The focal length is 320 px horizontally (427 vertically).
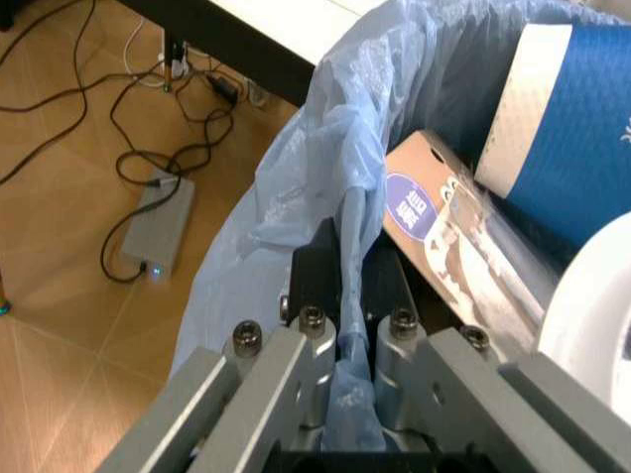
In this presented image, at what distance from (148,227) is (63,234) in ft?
0.694

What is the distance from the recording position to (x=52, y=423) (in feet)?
2.272

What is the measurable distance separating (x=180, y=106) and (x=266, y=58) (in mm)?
1093

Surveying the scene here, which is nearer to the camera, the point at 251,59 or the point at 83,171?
the point at 251,59

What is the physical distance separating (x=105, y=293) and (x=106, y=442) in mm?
282

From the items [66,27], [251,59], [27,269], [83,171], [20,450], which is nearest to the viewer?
[251,59]

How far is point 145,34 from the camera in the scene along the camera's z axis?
131.6cm

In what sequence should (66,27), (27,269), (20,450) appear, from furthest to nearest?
(66,27)
(27,269)
(20,450)

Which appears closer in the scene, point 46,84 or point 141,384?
point 141,384

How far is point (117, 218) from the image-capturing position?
3.086ft

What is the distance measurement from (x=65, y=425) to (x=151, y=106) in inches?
32.07

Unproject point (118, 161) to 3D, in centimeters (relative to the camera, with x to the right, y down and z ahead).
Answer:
(-62.7, -18.0, 102.2)

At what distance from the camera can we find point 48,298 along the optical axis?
789mm

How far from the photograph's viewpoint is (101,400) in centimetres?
74.4

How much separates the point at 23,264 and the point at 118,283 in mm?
215

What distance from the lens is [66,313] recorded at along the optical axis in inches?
31.15

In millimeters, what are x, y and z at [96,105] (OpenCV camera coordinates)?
(-739, -332, 1082)

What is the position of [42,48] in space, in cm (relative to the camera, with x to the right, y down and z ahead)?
(-94.0, -48.6, 110.3)

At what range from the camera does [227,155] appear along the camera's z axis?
3.931 feet

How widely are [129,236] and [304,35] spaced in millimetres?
829

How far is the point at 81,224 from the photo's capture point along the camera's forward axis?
0.895 metres

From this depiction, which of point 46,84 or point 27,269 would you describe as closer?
point 27,269

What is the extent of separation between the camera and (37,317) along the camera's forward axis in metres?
0.764
